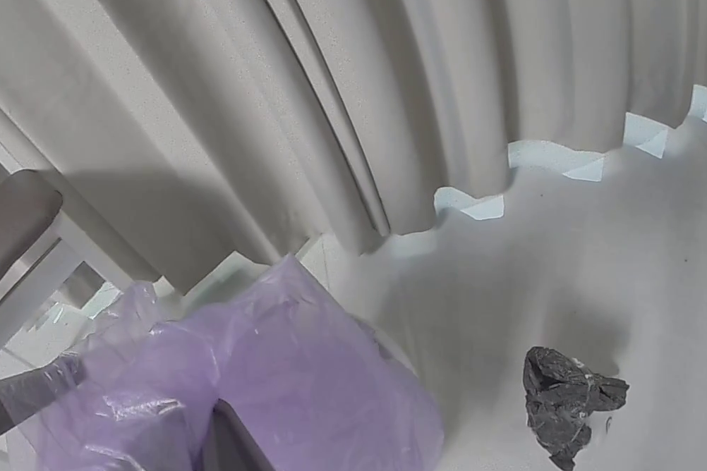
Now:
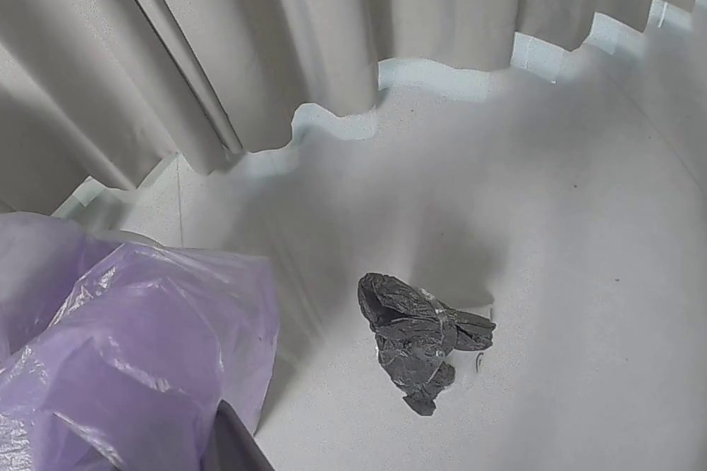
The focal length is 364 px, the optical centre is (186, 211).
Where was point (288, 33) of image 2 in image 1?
[435, 127]
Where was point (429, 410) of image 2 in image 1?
[570, 466]
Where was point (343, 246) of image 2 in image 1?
[483, 324]
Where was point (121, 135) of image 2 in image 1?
[277, 215]
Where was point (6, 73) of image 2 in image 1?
[180, 155]
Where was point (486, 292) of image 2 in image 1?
[613, 363]
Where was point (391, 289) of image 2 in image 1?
[551, 359]
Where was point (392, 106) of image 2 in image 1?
[521, 187]
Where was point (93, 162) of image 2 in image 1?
[249, 239]
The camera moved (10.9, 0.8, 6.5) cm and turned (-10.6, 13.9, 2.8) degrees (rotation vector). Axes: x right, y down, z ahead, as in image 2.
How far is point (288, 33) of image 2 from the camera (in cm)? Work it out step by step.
In image 1: (435, 127)
Lens distortion: too large to triangulate
Estimated depth: about 46.7 cm
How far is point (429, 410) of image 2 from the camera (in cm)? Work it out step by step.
In image 1: (570, 466)
Lens distortion: too large to triangulate
Estimated depth: about 26.3 cm
